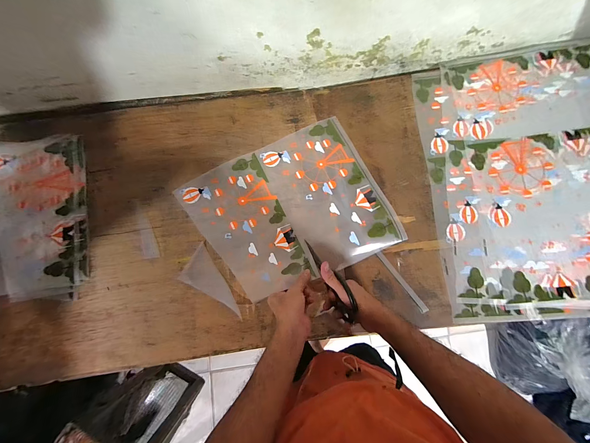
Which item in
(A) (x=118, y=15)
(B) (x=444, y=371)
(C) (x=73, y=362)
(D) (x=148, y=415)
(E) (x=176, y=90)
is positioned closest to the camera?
(B) (x=444, y=371)

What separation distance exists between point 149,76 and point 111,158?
0.701 feet

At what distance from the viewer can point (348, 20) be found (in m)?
0.515

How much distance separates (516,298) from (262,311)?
537mm

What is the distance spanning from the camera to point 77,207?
0.587m

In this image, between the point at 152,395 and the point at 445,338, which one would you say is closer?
the point at 152,395

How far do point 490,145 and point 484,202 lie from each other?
0.136 meters

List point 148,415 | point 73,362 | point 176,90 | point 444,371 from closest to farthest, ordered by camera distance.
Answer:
1. point 444,371
2. point 73,362
3. point 176,90
4. point 148,415

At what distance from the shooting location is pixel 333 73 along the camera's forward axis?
0.645 meters

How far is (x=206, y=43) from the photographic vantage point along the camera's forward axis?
1.725 ft

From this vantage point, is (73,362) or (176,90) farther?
(176,90)

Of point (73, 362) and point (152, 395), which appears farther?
point (152, 395)

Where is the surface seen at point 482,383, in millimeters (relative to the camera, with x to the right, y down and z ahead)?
(235, 203, 316)

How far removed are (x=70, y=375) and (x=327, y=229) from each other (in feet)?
2.083

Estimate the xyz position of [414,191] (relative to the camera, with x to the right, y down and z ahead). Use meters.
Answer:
(0.281, -0.070, 0.592)

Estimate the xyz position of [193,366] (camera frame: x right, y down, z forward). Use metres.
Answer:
(-0.497, 0.709, 1.231)

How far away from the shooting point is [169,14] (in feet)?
1.526

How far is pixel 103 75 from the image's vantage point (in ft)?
1.908

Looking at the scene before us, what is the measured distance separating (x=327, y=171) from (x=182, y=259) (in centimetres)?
39.7

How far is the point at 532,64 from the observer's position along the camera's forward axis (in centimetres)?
61.3

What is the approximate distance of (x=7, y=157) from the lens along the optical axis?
1.992ft

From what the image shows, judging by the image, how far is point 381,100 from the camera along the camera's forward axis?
2.087 ft

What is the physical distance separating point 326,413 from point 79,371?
0.542 m
